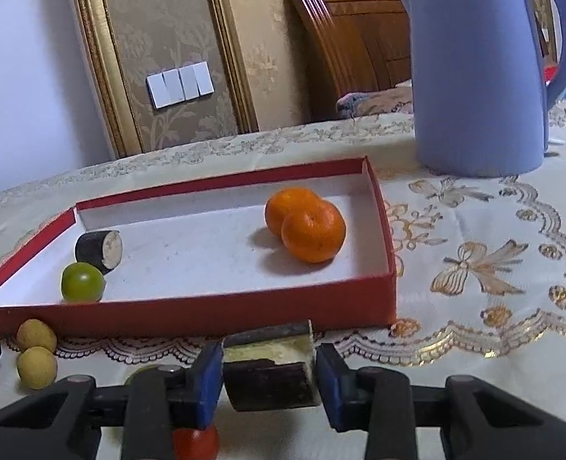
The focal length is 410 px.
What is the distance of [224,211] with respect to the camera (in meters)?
0.40

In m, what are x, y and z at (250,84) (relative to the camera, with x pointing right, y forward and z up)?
(-0.093, 1.192, 0.437)

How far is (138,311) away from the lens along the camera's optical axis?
0.743ft

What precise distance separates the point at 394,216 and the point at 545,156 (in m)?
0.23

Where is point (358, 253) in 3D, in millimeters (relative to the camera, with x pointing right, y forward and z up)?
(52, 285, -16)

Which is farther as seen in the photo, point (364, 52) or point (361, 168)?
point (364, 52)

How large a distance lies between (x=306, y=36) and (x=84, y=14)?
703 mm

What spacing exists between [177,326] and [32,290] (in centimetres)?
19.5

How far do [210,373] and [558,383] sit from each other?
0.15 meters

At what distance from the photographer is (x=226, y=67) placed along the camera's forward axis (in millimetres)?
1097

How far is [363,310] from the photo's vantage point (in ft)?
0.70

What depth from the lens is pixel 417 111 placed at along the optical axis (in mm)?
418

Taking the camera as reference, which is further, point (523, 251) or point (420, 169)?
point (420, 169)

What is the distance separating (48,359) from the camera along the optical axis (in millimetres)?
217

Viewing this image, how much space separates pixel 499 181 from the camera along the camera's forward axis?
35.9 cm

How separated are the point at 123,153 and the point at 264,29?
0.57 m

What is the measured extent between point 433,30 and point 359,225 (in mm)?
211

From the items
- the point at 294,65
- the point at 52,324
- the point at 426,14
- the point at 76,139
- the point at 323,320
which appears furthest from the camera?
the point at 294,65

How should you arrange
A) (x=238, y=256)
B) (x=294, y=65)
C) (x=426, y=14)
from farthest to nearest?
(x=294, y=65)
(x=426, y=14)
(x=238, y=256)

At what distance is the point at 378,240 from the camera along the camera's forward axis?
0.960 ft

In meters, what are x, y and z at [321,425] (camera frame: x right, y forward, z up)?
(0.017, 0.167, -0.085)

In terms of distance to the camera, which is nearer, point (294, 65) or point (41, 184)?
point (41, 184)

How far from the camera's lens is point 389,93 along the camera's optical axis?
1177 mm
